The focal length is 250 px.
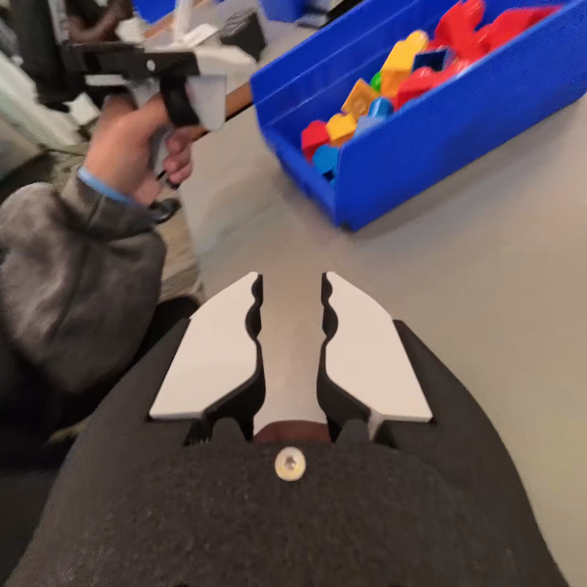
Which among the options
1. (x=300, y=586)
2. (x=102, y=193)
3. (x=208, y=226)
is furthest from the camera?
(x=208, y=226)

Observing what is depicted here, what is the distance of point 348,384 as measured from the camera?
0.227 ft

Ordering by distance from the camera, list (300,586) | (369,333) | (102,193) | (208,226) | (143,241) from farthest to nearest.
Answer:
1. (208,226)
2. (143,241)
3. (102,193)
4. (369,333)
5. (300,586)

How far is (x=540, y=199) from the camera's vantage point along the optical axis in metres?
0.211

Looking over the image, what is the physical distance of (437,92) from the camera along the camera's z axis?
16.5 centimetres

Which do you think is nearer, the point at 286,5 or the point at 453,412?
the point at 453,412

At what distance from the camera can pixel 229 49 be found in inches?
8.53

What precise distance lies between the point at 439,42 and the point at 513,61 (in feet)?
0.669

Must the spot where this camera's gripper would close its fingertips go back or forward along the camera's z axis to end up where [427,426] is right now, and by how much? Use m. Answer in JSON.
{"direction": "back", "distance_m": 0.084}

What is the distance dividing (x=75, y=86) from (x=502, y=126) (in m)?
0.379

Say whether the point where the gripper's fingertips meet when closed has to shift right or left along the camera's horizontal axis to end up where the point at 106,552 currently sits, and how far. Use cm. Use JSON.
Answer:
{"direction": "left", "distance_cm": 2.9}

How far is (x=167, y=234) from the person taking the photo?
1686 millimetres

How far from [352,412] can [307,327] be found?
0.523 ft

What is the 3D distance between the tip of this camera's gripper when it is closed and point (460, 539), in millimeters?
118

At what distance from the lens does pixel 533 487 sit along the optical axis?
0.444ft

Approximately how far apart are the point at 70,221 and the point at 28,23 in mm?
141

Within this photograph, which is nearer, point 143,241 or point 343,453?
point 343,453

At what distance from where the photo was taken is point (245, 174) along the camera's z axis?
0.381 metres

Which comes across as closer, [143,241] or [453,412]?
[453,412]

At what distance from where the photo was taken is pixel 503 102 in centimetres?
20.1

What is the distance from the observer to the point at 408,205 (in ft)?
0.831

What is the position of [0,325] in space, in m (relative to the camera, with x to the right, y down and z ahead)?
(-0.271, 0.030, 0.228)

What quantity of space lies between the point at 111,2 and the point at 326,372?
1830 mm

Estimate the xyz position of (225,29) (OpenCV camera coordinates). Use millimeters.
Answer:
(-136, -530, 495)

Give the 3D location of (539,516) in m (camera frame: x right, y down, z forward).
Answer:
(0.129, 0.117, 0.130)

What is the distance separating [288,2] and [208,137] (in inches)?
14.07

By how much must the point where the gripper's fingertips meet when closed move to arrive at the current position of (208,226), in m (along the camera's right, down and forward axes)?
(-0.119, -0.085, 0.205)
